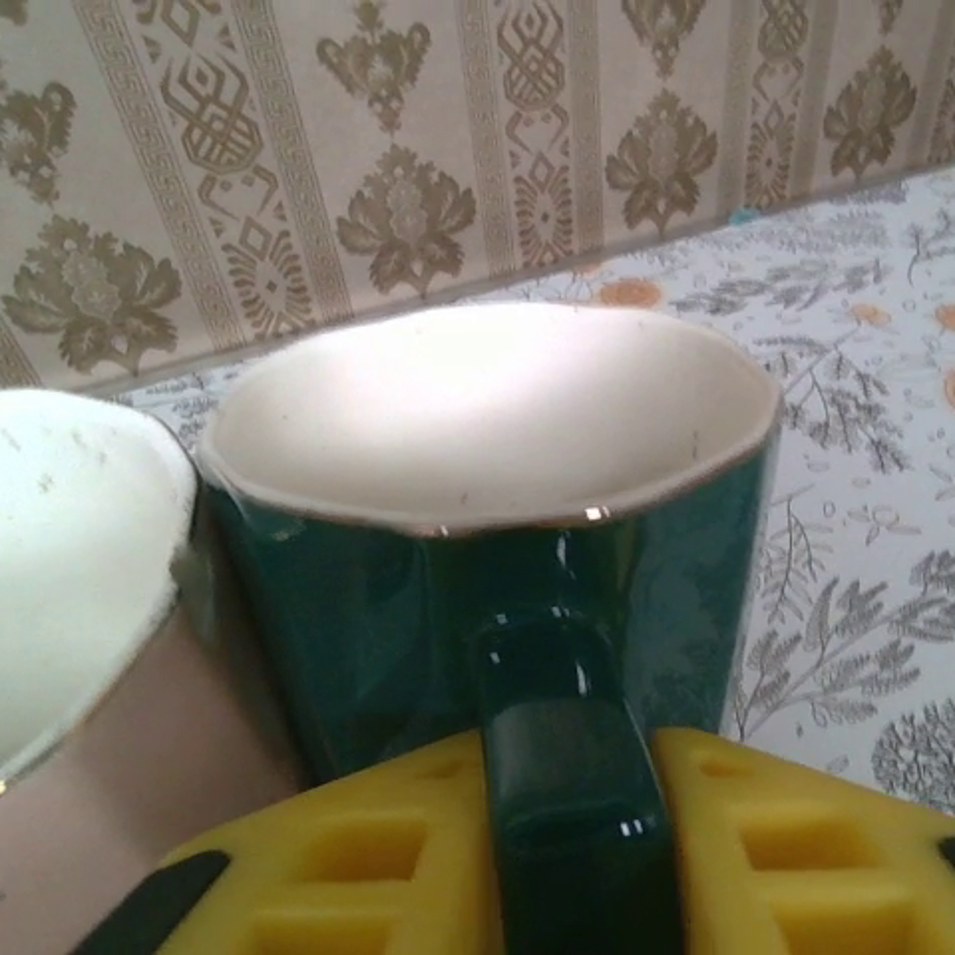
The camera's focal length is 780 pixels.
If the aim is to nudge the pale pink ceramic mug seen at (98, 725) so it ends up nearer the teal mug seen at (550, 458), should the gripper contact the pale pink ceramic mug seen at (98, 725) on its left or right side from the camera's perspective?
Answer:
left
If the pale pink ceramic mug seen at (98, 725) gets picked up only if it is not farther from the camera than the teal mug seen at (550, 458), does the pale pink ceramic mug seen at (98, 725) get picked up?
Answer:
yes
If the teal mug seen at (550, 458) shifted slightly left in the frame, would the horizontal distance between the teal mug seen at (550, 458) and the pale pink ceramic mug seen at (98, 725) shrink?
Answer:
yes
